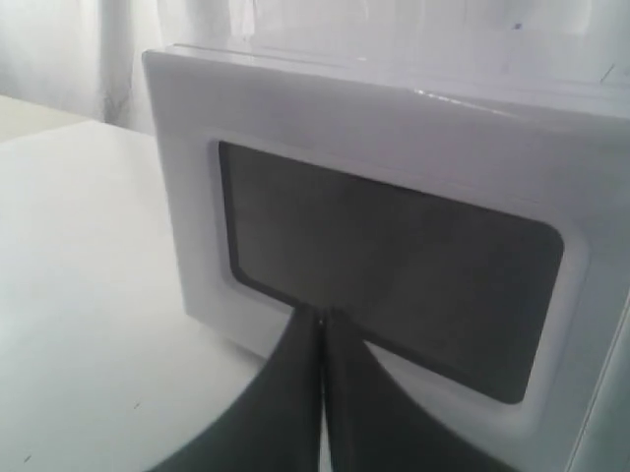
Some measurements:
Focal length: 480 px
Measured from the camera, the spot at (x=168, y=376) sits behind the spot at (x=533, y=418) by 6.0 in.
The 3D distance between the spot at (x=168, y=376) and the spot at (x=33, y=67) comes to 39.1 in.
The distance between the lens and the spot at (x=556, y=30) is 22.1 in.
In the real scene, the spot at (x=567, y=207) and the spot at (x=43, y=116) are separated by 41.0 in, point to point.
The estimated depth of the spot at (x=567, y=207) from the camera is 7.2 in.
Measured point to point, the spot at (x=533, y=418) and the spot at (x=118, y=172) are 26.0 in apart.
